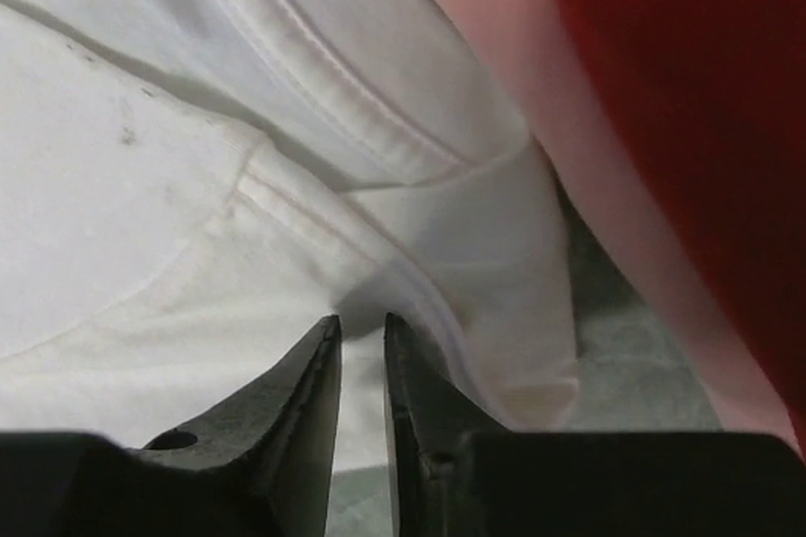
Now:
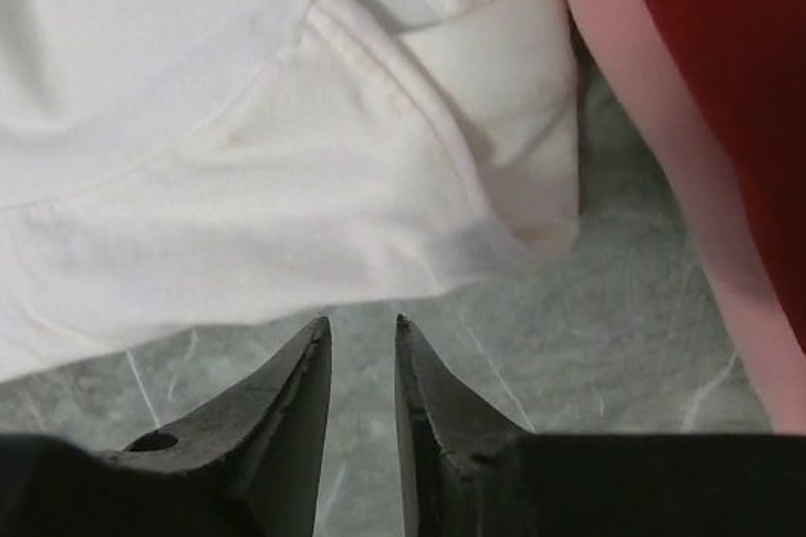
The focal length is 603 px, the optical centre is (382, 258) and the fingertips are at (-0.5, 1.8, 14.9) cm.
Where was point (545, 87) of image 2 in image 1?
[533, 251]
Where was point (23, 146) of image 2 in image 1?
out of view
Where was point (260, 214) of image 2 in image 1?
[212, 380]
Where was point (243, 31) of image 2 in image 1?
[159, 201]
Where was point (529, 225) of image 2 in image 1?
[526, 385]
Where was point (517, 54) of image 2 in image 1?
[502, 220]
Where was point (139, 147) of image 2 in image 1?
[50, 319]
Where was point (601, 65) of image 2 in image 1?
[596, 231]
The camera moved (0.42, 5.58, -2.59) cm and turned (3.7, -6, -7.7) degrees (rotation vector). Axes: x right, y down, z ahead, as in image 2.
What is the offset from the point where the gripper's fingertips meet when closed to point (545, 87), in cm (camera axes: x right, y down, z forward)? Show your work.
Same point in image 1: (533, 251)
Lens distortion: small
Without the rotation = (533, 251) rotated by (-3.7, 6, 7.7) degrees = (599, 316)
Parallax in y = 316 - 87 = 229 px
Pixels from centre = 316 - 258 = 58 px
Depth = (focal length × move down - pixels from centre × move ahead) / parallax = (603 × 5.58 - 58 × (-2.59)) / 229 = (3364.74 - (-150.22)) / 229 = 3514.96 / 229 = 15.3 cm
Right of the camera = (x - centre x) × depth / focal length = (545 - 382) × 15.3 / 603 = 4.1 cm
Down from the camera = (y - centre y) × depth / focal length = (87 - 258) × 15.3 / 603 = -4.3 cm
Offset = (right, down, depth) - fingertips = (4.1, -4.3, 15.3) - (-0.5, 1.8, 14.9) = (4.6, -6.1, 0.4) cm
Between the fingers? no
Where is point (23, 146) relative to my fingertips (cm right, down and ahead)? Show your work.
Same point in image 1: out of view, so can't triangulate
Depth by eye ≈ 22.4 cm
Right of the camera ≈ -13.5 cm
Down from the camera ≈ -4.2 cm
Offset = (right, down, depth) - fingertips = (-13.5, -4.2, 22.4) - (-0.5, 1.8, 14.9) = (-13.0, -6.0, 7.5) cm
Between the fingers? no
